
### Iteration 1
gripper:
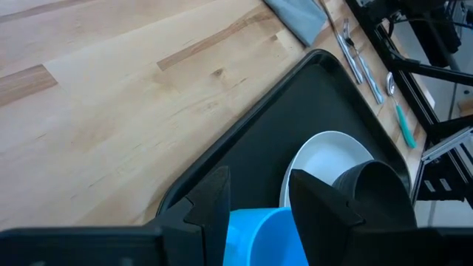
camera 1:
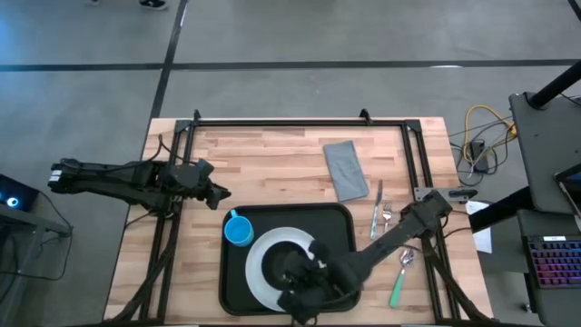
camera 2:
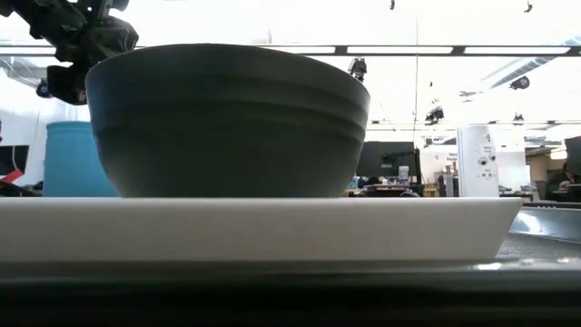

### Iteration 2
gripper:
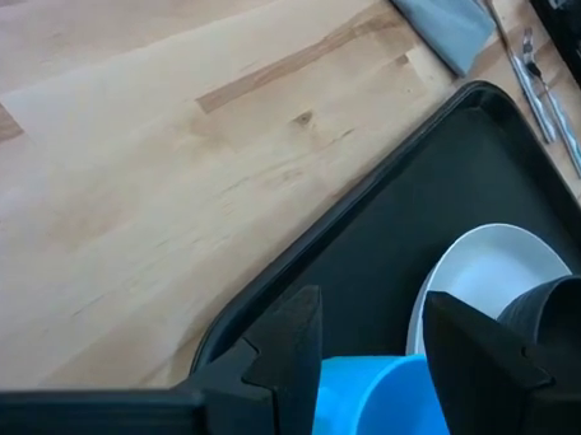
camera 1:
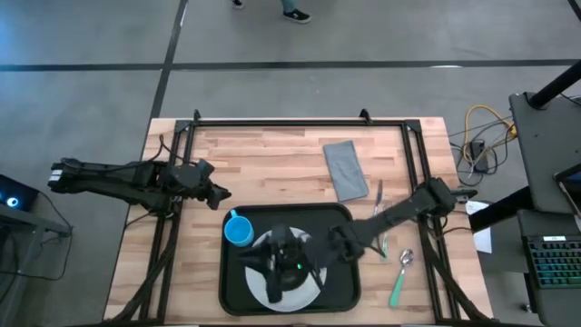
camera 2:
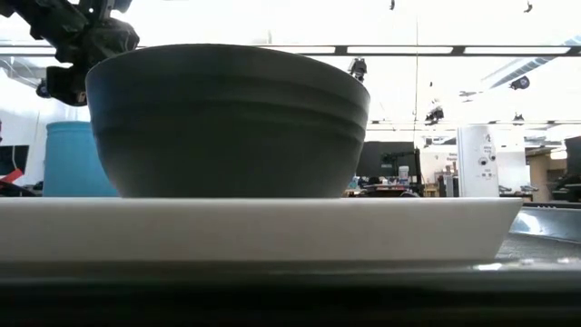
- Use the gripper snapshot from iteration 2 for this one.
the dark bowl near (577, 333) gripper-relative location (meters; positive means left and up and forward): [-0.200, -0.150, +0.211]
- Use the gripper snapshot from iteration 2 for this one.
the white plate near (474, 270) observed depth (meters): 0.375
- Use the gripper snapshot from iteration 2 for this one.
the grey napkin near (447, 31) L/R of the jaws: right
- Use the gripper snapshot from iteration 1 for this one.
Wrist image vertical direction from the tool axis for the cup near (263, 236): down
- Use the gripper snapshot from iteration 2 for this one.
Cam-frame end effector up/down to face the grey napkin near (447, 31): up
